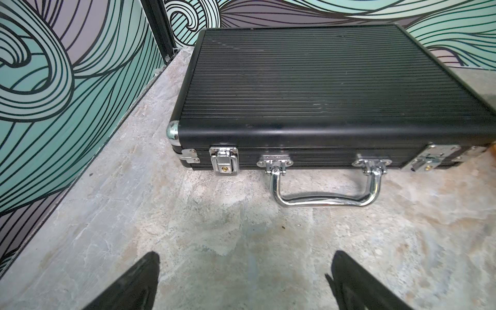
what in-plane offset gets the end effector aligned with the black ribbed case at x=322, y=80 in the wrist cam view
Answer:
8.3 centimeters right, 7.3 centimeters up.
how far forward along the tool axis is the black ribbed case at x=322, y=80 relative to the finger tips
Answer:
About 13.8 centimeters.
